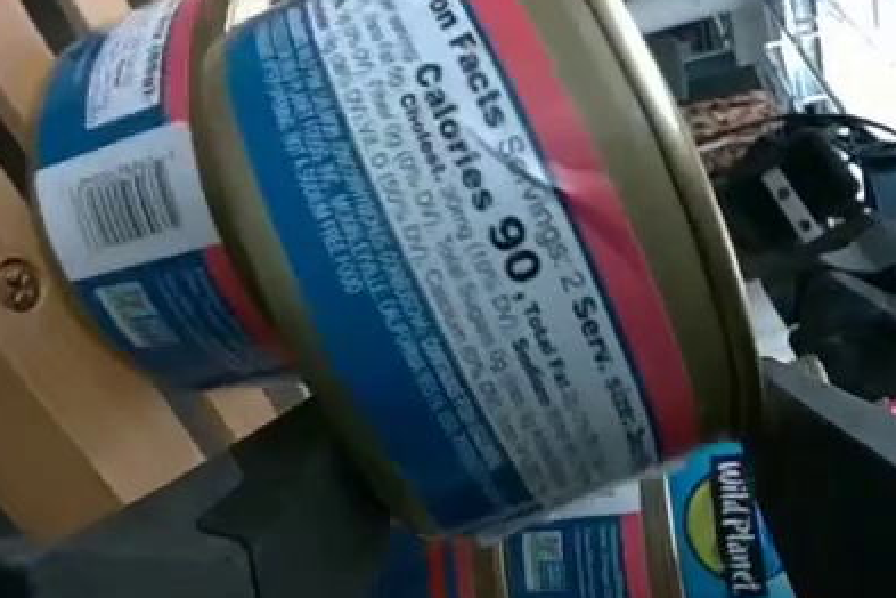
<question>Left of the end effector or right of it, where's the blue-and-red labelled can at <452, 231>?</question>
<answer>left</answer>
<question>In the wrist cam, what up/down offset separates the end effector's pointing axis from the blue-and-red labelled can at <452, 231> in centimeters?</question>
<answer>3.1 centimeters up</answer>
